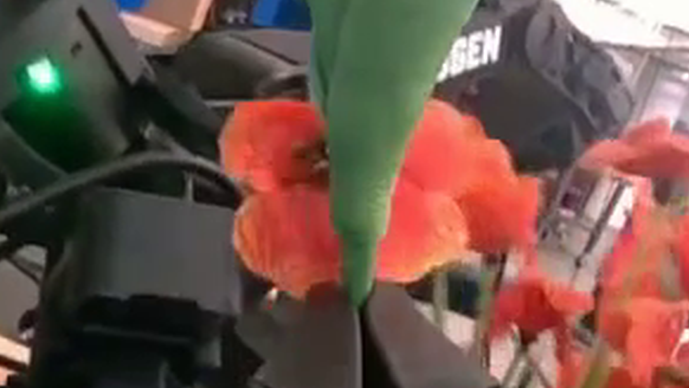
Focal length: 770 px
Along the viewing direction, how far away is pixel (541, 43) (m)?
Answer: 0.418 meters
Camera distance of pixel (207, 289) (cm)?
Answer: 22.1 centimeters
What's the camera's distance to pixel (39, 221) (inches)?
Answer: 9.7 inches
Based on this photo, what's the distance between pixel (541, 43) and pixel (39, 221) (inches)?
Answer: 11.1 inches
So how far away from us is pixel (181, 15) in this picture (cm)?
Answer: 221.5 centimeters
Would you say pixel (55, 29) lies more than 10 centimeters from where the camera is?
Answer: yes
